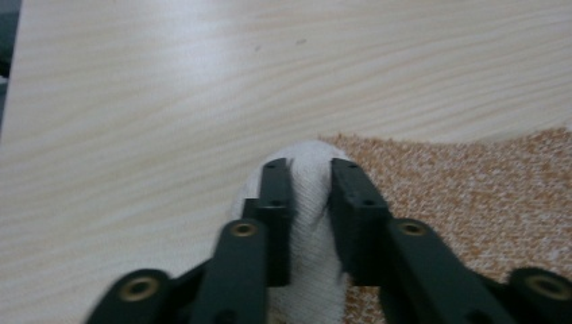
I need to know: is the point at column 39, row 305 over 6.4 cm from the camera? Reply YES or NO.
YES
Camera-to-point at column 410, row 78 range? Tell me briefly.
The point at column 410, row 78 sits about 20.1 cm away.
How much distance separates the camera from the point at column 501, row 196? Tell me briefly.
Close to 15.8 cm.
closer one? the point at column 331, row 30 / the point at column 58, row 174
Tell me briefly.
I'd say the point at column 58, row 174.
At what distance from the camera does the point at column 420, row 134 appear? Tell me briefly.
Roughly 17.7 cm from the viewpoint.
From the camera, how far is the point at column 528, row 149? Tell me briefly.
Looks like 17.6 cm.
